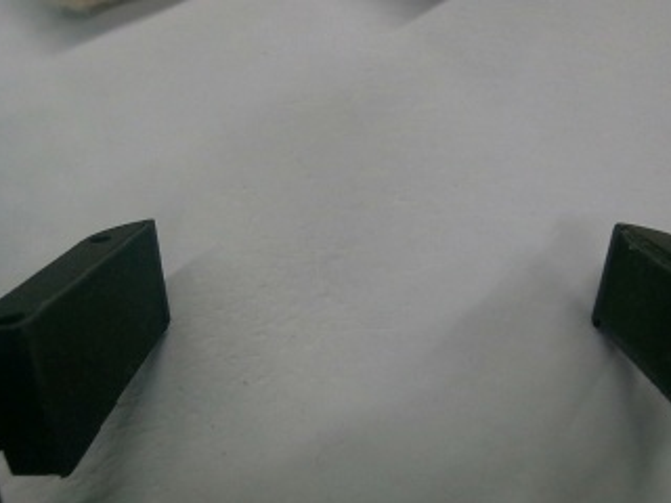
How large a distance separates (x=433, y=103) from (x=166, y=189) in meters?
0.07

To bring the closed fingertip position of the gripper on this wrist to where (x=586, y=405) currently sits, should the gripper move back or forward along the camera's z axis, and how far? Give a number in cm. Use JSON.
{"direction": "back", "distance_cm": 2.0}

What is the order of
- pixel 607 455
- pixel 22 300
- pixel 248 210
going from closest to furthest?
pixel 22 300 → pixel 607 455 → pixel 248 210

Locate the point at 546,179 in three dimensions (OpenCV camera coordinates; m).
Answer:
(0.054, -0.019, 0.114)

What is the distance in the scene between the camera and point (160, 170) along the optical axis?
0.378ft

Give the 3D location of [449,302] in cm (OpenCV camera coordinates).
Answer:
(2.6, 1.1, 10.1)

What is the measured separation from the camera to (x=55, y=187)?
0.372 ft

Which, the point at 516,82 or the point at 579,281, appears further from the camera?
the point at 516,82

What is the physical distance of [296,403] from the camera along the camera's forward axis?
0.301ft

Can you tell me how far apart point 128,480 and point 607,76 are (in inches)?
6.15

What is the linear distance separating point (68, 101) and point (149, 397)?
0.08m

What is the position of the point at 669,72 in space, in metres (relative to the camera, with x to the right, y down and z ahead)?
(0.098, -0.053, 0.129)

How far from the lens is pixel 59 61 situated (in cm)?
13.1

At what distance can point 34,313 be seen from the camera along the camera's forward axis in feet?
0.19

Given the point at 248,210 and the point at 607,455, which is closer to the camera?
the point at 607,455

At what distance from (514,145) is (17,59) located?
140mm

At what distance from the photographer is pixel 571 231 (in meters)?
0.11

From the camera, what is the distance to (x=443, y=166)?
11.6cm

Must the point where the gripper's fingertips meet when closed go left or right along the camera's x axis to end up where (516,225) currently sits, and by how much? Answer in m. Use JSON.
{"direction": "right", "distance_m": 0.030}

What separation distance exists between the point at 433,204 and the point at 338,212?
0.076ft

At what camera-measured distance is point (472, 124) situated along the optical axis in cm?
12.1

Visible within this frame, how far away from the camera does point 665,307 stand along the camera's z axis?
2.75 inches

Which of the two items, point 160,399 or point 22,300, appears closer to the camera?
point 22,300

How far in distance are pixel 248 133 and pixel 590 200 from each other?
8.9 centimetres

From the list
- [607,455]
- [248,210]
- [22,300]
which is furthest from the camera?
[248,210]

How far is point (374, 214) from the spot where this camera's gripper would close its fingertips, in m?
0.01

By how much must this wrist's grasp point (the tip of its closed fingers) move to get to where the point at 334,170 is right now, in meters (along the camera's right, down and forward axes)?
(-0.014, -0.022, 0.004)
